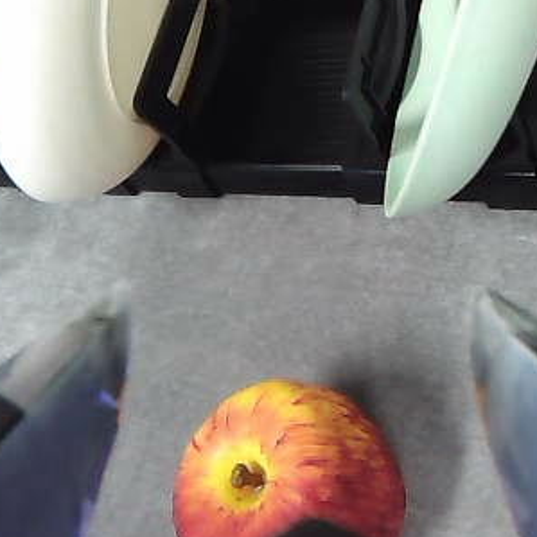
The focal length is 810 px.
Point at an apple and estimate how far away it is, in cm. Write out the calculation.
Position in the image: (286, 484)
Opposite edges: (173, 501), (392, 455)
Span in the image = √((392 − 173)² + (501 − 455)²) = 224 px
Real span ≈ 7.4 cm
Depth = focal length × real span / span in the image = 810 × 7.4 / 224 = 26.8 cm
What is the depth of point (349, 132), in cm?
37.6
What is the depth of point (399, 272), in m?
0.34
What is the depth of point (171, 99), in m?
0.38
